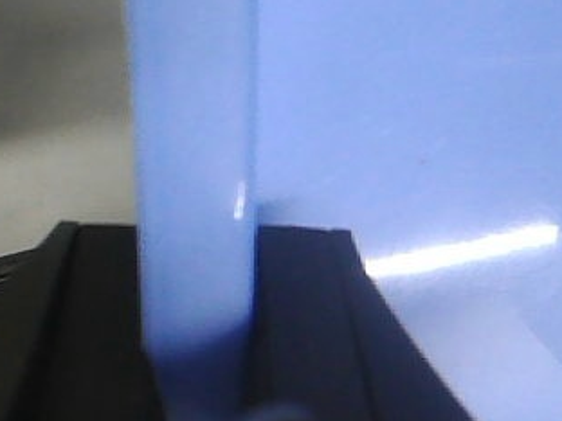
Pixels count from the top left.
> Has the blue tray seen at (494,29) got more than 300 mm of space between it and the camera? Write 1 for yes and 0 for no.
0
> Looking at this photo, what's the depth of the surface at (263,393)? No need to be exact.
approx. 83 mm
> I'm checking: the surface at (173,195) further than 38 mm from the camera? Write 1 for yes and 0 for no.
1
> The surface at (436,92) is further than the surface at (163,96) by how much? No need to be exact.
approx. 84 mm
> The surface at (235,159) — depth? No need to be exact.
approx. 83 mm
